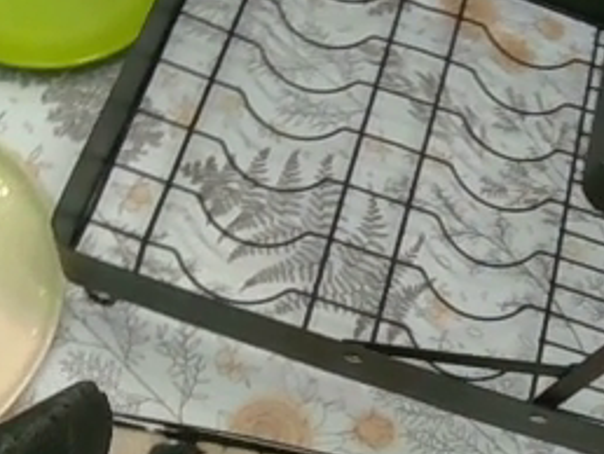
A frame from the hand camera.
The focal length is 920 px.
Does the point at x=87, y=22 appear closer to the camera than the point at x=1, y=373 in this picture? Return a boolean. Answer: False
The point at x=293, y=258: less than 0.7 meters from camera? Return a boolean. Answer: True
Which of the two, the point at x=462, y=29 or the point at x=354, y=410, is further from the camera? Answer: The point at x=462, y=29 is more distant.
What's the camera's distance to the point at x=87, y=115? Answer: Looks like 0.537 meters.
